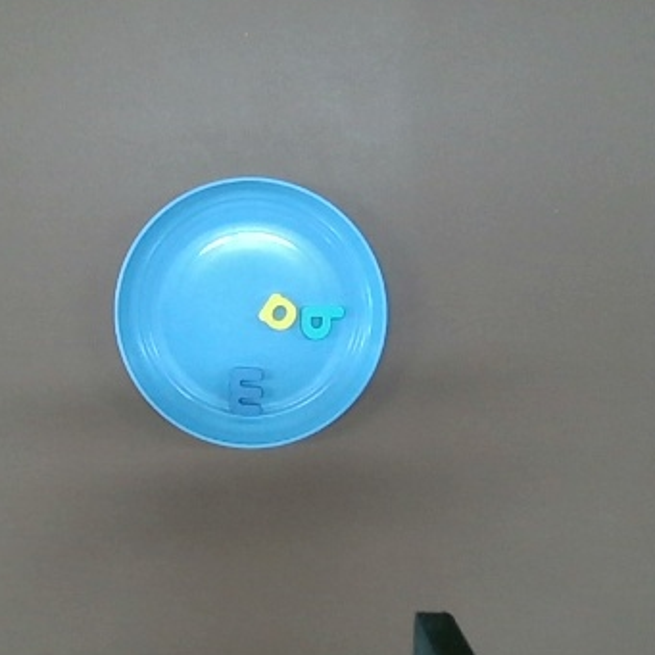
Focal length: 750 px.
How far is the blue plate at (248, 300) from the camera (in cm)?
54.6
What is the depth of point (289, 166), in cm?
54.7
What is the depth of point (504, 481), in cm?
57.5
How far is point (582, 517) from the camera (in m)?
0.577
